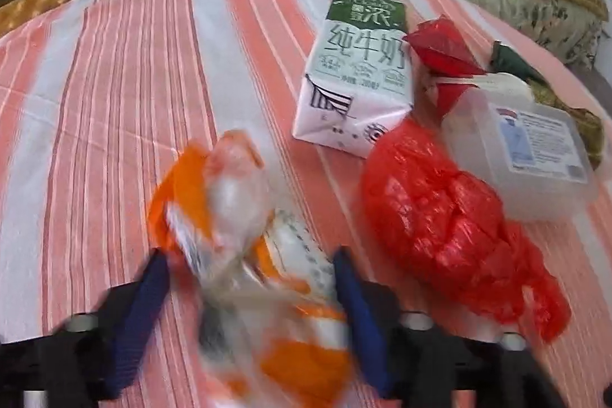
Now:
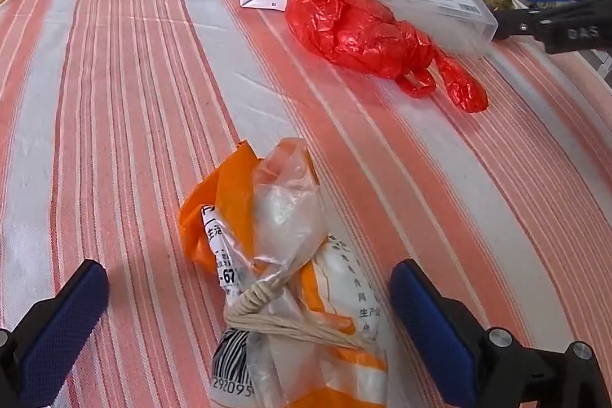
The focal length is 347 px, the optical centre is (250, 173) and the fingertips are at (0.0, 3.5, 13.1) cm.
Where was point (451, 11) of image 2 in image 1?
[559, 184]
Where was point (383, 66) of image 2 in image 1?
[483, 305]
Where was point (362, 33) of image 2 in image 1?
[470, 265]
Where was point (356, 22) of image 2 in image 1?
[467, 246]
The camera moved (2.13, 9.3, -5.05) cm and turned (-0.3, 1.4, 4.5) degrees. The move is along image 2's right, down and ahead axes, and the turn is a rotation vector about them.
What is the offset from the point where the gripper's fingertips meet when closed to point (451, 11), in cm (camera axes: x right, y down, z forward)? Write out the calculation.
Same point in image 1: (559, 184)
Lens distortion: too large to triangulate
Depth ≈ 17.1 cm
Right of the camera ≈ 12.4 cm
Down from the camera ≈ -10.0 cm
From the fingertips = (right, down, depth) - fingertips = (12.4, -10.0, 17.1) - (0.0, 3.5, 13.1) = (12.4, -13.5, 4.0) cm
Between the fingers? no
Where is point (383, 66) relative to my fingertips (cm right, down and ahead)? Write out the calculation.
Same point in image 1: (483, 305)
Lens distortion: too large to triangulate
Depth ≈ 15.5 cm
Right of the camera ≈ 6.5 cm
Down from the camera ≈ -5.2 cm
From the fingertips = (right, down, depth) - fingertips = (6.5, -5.2, 15.5) - (0.0, 3.5, 13.1) = (6.5, -8.7, 2.4) cm
Between the fingers? no
